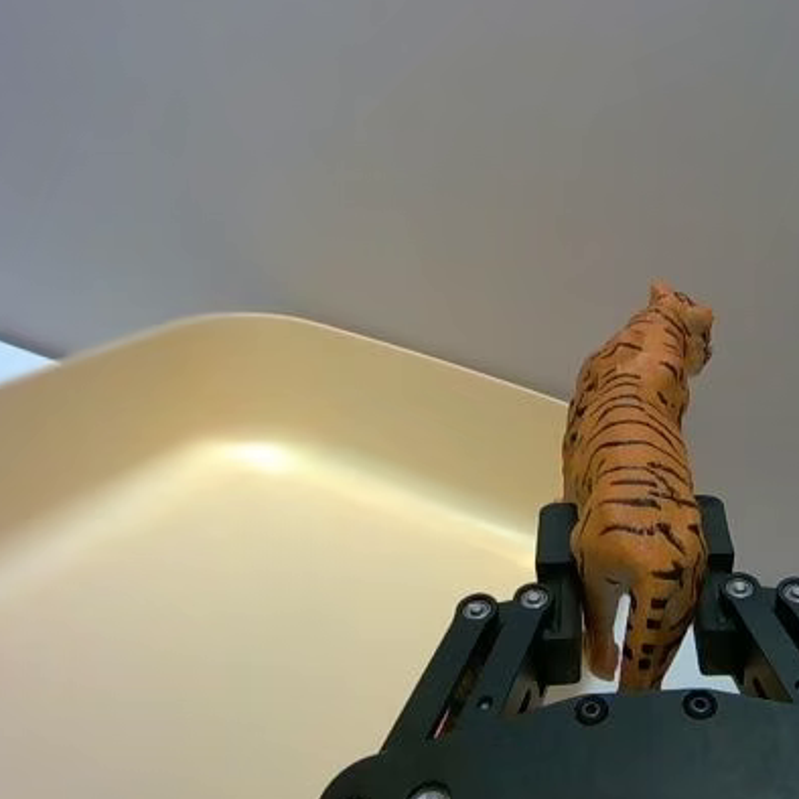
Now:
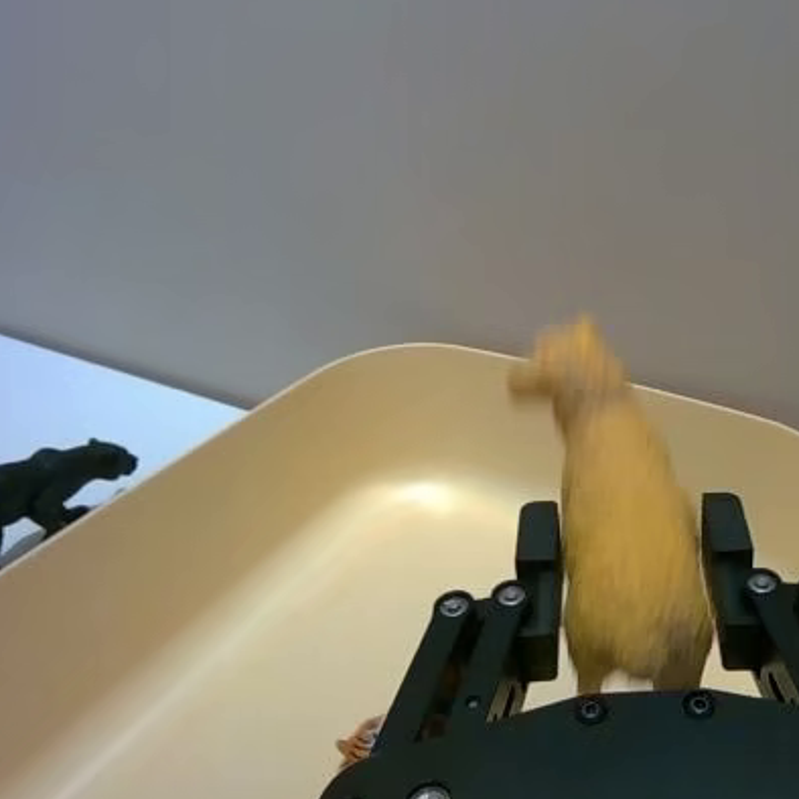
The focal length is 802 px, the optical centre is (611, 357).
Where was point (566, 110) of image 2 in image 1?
[441, 125]
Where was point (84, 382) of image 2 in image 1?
out of view
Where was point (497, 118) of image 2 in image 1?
[381, 123]
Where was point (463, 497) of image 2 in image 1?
[298, 456]
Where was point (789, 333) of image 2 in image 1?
[598, 329]
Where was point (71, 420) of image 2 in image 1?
out of view
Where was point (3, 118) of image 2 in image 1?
out of view
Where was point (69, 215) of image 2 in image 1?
out of view
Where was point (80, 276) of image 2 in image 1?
out of view
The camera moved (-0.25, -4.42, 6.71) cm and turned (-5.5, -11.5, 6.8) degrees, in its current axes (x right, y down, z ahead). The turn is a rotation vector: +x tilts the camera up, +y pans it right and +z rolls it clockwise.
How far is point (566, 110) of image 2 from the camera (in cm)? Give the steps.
Same point in image 1: (441, 125)
Lens distortion: small
Corrected for the turn = (441, 125) rotated by (5.5, 11.5, -6.8) degrees = (571, 59)
Shift in y = 59 - 110 = -51 px
Pixels from centre = 59 - 357 = -298 px
Depth = (focal length × move down - pixels from centre × move ahead) / shift = (802 × (-4.42) - (-298) × 6.71) / (-51) = (-3544.84 - (-1999.58)) / (-51) = -1545.26 / (-51) = 30.3 cm
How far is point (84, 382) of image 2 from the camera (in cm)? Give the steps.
Same point in image 1: out of view, so can't triangulate
Estimated depth ≈ 51.7 cm
